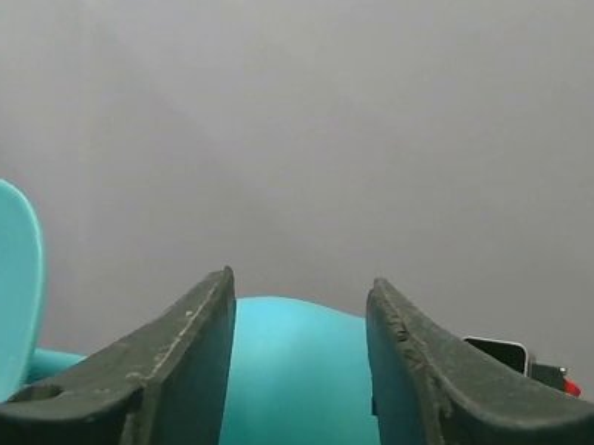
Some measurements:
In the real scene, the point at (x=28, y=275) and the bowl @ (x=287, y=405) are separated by 8.8 centimetres, point to point.
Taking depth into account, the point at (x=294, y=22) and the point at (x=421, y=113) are 15.9 centimetres apart.
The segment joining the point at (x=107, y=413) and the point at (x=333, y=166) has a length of 56.8 centimetres.
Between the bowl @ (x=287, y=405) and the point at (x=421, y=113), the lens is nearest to the bowl @ (x=287, y=405).
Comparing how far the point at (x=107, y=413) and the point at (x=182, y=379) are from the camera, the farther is the point at (x=182, y=379).
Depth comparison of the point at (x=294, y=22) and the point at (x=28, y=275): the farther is the point at (x=294, y=22).
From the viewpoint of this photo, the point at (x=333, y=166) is 62.1 centimetres away.
